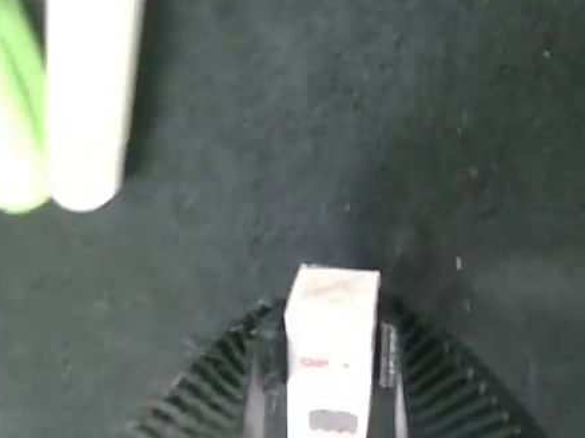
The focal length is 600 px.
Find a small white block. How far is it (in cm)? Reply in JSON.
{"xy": [331, 413], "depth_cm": 12.7}
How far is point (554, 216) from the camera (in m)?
0.120
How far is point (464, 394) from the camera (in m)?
0.102
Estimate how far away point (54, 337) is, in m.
0.156
